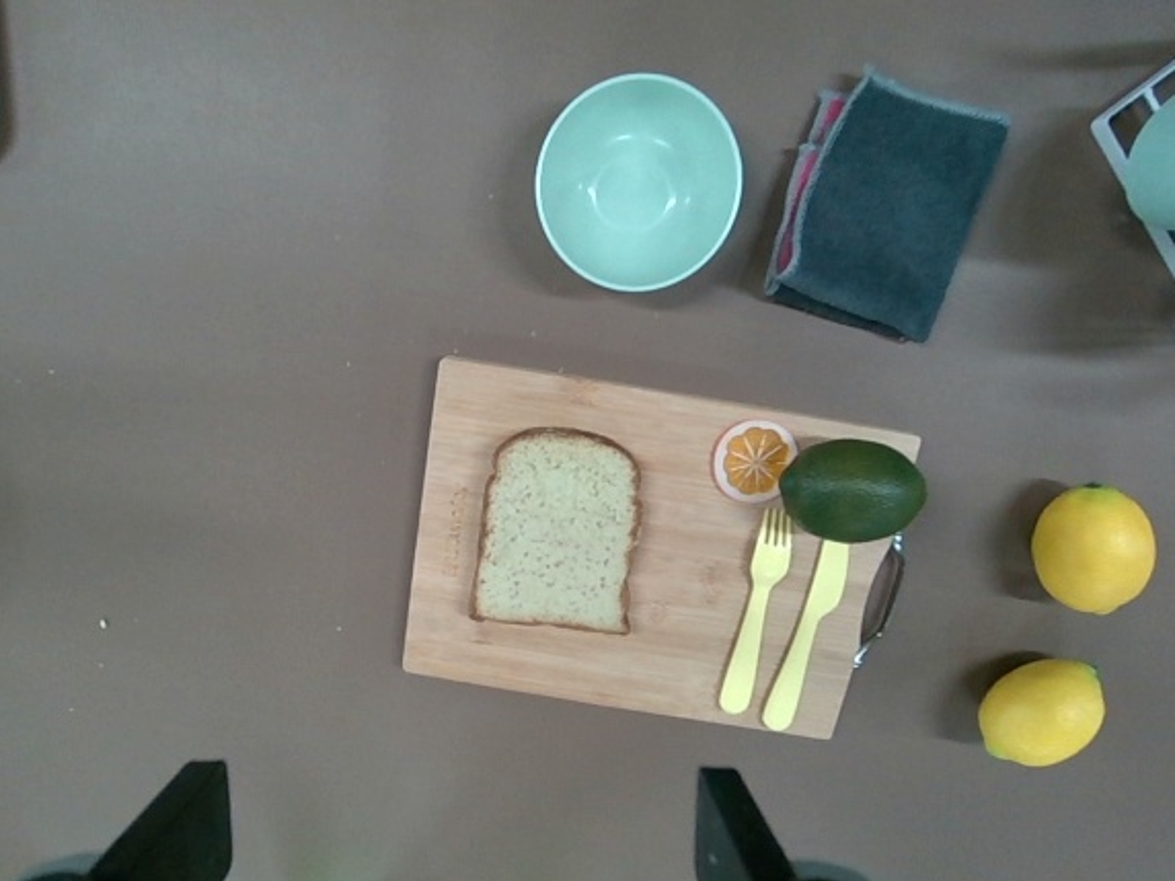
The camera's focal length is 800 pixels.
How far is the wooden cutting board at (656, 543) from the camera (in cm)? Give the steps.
Actual size ≈ 23.7 cm
Edge pixels: (630, 709), (680, 397)
Apparent size = √((680 − 630)² + (709 − 397)²) = 316 px
Distance = focal length × actual size ÷ apparent size = 800 × 23.7 ÷ 316 = 60.0 cm
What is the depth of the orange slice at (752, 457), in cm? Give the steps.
Actual size ≈ 5.7 cm
Edge pixels: (733, 498), (769, 422)
Apparent size = √((769 − 733)² + (498 − 422)²) = 84 px
Distance = focal length × actual size ÷ apparent size = 800 × 5.7 ÷ 84 = 54.3 cm
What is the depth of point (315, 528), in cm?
58.8
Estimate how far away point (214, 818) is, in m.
0.143
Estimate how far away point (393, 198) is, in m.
0.522
